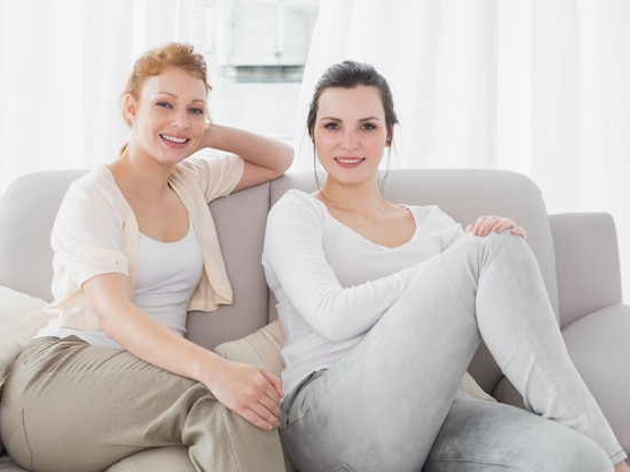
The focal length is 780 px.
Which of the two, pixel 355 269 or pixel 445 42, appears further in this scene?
pixel 445 42

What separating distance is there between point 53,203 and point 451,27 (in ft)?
4.93

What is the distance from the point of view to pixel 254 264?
199 centimetres

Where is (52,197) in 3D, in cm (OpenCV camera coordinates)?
(-68, -10, 203)

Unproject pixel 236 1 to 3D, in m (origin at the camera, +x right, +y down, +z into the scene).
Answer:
(-0.30, -0.90, 3.02)

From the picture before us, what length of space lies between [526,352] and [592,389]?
34 centimetres

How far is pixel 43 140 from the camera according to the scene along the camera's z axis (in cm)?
268

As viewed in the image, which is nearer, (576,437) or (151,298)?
(576,437)

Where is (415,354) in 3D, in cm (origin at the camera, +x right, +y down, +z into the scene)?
(18, 21, 141)

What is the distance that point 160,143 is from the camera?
1797 mm

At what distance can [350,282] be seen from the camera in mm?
1816

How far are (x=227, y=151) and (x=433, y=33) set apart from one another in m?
1.05

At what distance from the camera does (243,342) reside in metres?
1.85

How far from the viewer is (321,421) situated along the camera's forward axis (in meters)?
1.47

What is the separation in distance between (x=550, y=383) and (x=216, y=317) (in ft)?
2.80

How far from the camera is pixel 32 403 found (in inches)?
58.0

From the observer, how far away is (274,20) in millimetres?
3041

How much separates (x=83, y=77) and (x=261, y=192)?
3.05 ft

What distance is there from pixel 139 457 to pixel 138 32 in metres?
1.68

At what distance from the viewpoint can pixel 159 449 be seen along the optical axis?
140 centimetres

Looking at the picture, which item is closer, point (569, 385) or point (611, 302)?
point (569, 385)

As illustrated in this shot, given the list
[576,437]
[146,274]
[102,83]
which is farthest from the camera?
[102,83]

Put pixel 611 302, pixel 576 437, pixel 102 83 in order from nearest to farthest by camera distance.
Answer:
1. pixel 576 437
2. pixel 611 302
3. pixel 102 83
